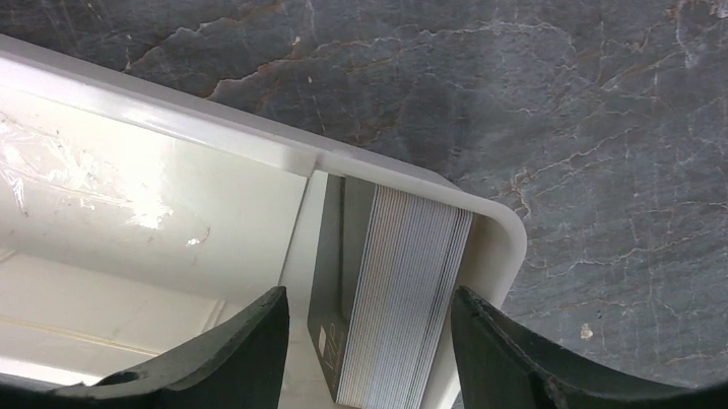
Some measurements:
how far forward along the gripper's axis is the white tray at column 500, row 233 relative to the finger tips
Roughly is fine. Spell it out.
six millimetres
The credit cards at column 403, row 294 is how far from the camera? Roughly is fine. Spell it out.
one hundred forty-three millimetres
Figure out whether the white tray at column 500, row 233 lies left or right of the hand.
right
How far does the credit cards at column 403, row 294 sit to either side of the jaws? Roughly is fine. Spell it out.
eleven millimetres right
